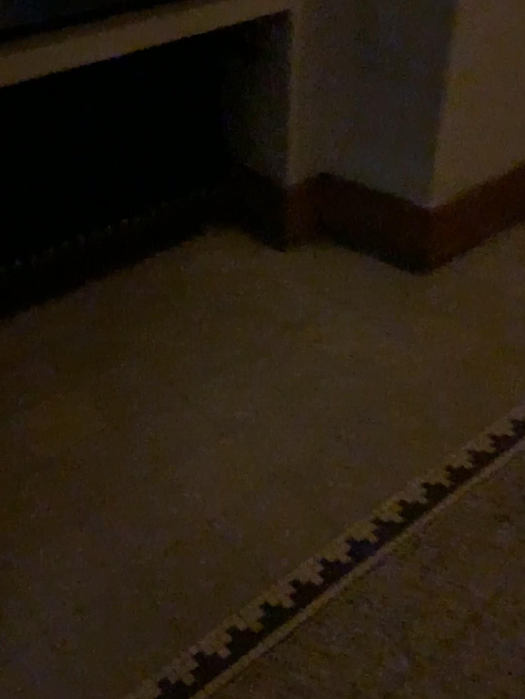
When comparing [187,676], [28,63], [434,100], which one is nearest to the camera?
[187,676]

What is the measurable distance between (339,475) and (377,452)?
119mm

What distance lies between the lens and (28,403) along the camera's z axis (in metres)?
2.07

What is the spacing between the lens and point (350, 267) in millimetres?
2572

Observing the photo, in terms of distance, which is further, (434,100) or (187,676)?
(434,100)

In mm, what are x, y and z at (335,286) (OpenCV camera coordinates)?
(226, -197, 2487)

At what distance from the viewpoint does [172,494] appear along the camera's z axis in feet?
6.05

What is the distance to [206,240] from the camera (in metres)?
2.70

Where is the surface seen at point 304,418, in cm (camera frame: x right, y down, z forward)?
(11, 17, 203)

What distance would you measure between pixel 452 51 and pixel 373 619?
1.47 m

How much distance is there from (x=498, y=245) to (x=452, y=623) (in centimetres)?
144

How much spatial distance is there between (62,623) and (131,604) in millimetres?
135

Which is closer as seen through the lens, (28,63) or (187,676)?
(187,676)

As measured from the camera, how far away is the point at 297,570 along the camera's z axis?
1688 mm

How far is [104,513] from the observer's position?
180 cm

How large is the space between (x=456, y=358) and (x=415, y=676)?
0.94 m

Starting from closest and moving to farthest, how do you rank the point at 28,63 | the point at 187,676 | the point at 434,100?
1. the point at 187,676
2. the point at 28,63
3. the point at 434,100

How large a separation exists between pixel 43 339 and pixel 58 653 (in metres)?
0.98

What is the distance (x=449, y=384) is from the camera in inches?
83.8

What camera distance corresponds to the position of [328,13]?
2.31 m

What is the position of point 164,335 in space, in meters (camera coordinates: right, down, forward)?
(-0.28, -0.04, 2.29)

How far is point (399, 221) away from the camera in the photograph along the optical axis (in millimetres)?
2506
